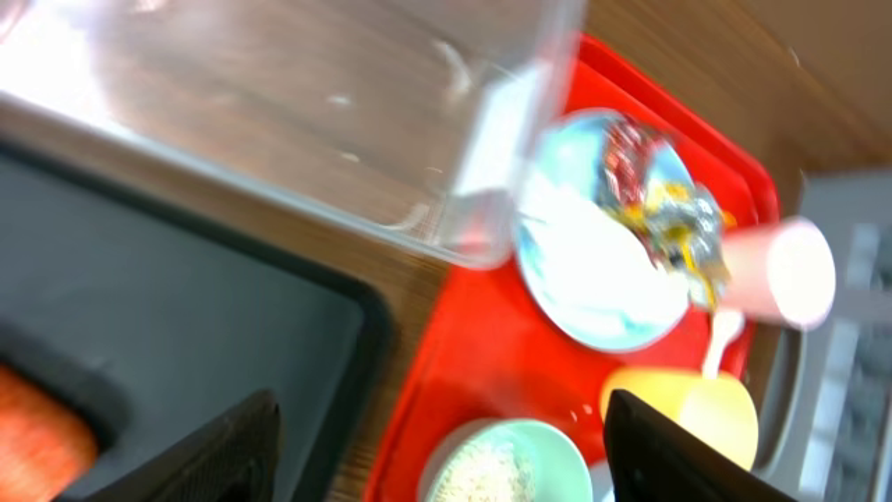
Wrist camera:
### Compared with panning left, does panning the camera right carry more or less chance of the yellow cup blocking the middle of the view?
More

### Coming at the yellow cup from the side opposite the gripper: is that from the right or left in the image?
Right

